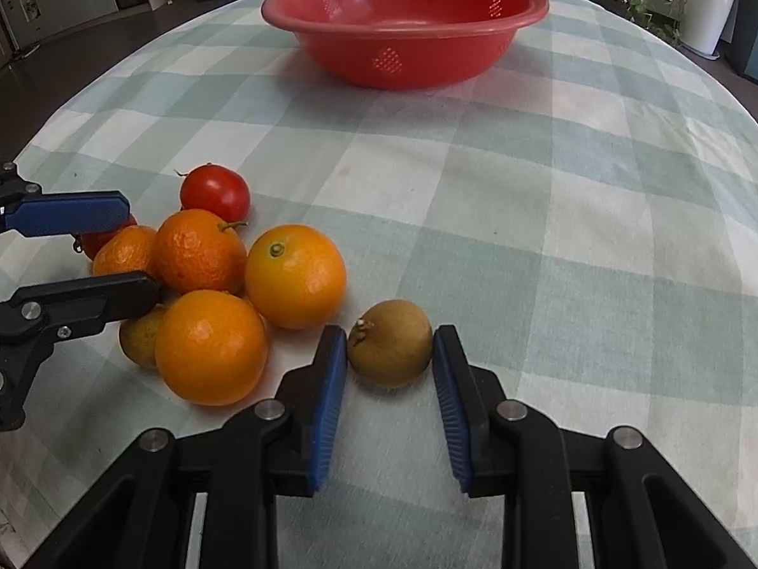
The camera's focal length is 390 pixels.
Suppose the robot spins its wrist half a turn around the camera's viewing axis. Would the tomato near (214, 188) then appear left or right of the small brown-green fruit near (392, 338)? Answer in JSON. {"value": "right"}
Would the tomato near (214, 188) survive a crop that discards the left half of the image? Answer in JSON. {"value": "no"}
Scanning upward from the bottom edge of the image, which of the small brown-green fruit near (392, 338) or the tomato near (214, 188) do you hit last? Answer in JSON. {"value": "the tomato"}
